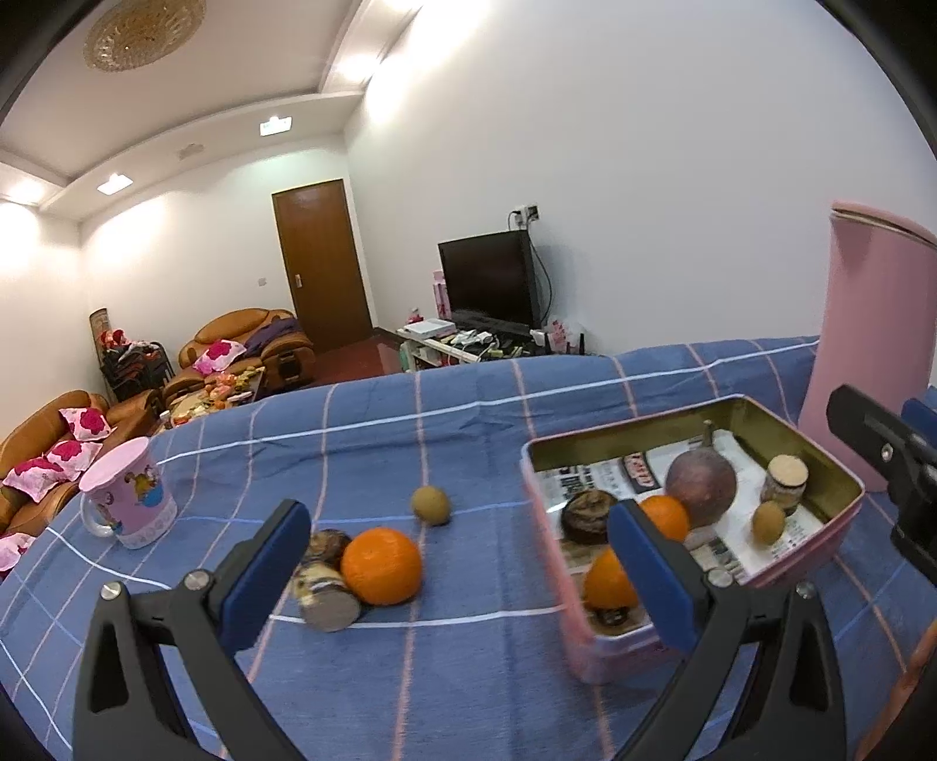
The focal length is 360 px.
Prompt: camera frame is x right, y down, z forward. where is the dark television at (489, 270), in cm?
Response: (15.5, -63.2, 167.1)

